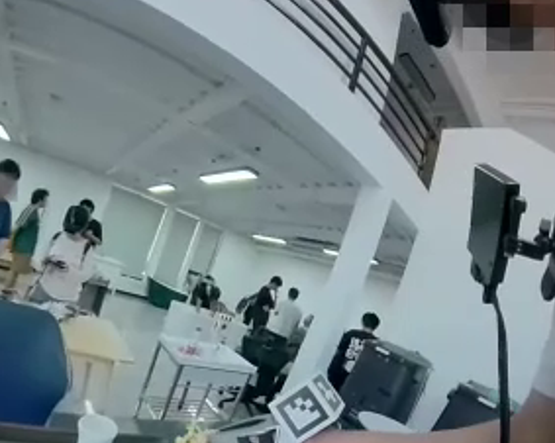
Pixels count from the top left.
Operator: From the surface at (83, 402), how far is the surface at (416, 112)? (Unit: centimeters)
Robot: 488 cm.
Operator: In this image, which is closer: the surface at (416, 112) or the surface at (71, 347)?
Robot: The surface at (71, 347).
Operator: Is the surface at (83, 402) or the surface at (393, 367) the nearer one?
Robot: The surface at (83, 402).
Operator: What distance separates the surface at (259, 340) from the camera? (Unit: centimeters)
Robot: 302 cm.
